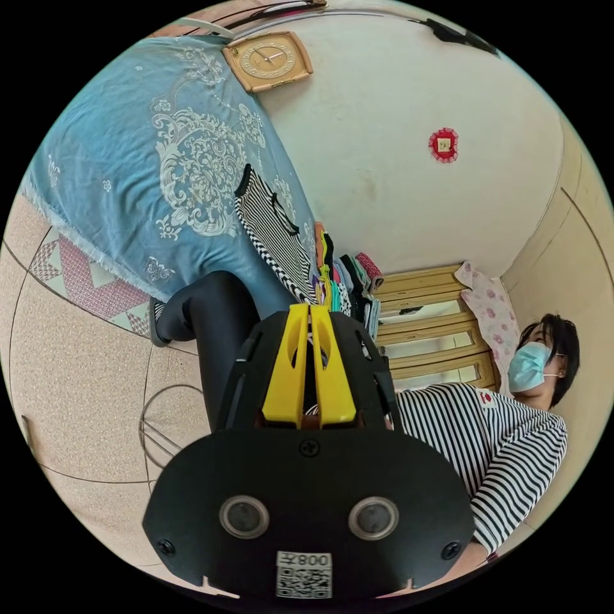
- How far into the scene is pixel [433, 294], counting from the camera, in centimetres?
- It's about 214.7 centimetres away.
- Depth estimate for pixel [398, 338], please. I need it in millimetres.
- 2165 millimetres, roughly.
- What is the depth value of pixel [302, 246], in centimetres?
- Pixel [302, 246] sits about 111.7 centimetres away.
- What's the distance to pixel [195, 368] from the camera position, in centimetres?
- The camera is 95.9 centimetres from pixel [195, 368].
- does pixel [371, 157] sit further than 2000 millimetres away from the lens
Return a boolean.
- false
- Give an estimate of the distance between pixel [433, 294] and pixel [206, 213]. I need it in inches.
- About 104.3 inches, straight-line.
